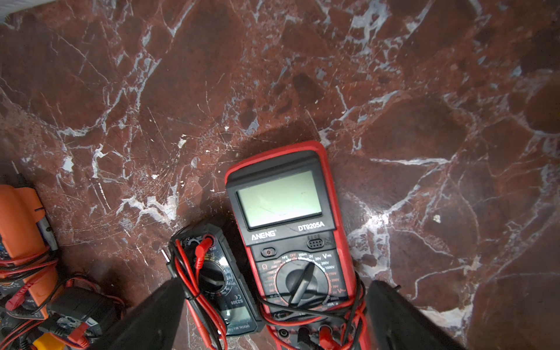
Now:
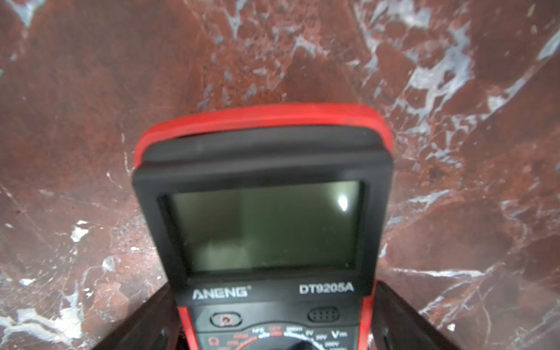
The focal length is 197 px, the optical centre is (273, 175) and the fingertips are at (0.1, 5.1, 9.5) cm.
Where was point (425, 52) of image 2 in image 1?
[356, 7]
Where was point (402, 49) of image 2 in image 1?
[343, 8]
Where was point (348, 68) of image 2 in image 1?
[314, 25]
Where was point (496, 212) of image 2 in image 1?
[441, 104]
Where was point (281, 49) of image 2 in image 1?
[278, 23]
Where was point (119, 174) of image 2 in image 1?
[203, 104]
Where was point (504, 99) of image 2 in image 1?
[417, 23]
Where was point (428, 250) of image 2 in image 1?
[395, 141]
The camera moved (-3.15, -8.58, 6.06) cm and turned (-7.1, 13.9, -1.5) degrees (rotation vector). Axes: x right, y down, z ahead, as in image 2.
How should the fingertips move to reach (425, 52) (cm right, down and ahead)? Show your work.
Match in image 1: (356, 7)
Lens distortion: small
Without the rotation = (356, 7) rotated by (7.1, -13.9, 1.5) degrees = (315, -23)
Disparity in x = 315 − 425 = -110 px
Pixels from centre = 315 − 273 = 42 px
Depth = (focal length × move right − pixels from centre × move ahead) / disparity = (197 × (-3.15) − 42 × 6.06) / (-110) = (-620.55 − 254.52) / (-110) = -875.07 / (-110) = 8.0 cm
Right of the camera ≈ 6.2 cm
Down from the camera ≈ -4.7 cm
Offset = (right, down, depth) − fingertips = (6.2, -4.7, 8.0) − (0.1, 5.1, 9.5) = (6.1, -9.8, -1.5) cm
Between the fingers? no
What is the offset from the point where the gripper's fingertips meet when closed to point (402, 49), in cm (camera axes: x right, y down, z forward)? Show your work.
Match in image 1: (343, 8)
Lens distortion: small
Without the rotation = (343, 8) rotated by (7.1, -13.9, 1.5) degrees = (302, -25)
Disparity in x = 302 − 402 = -100 px
Pixels from centre = 302 − 273 = 29 px
Depth = (focal length × move right − pixels from centre × move ahead) / disparity = (197 × (-3.15) − 29 × 6.06) / (-100) = (-620.55 − 175.74) / (-100) = -796.29 / (-100) = 8.0 cm
Right of the camera ≈ 5.3 cm
Down from the camera ≈ -4.8 cm
Offset = (right, down, depth) − fingertips = (5.3, -4.8, 8.0) − (0.1, 5.1, 9.5) = (5.2, -9.9, -1.5) cm
Between the fingers? no
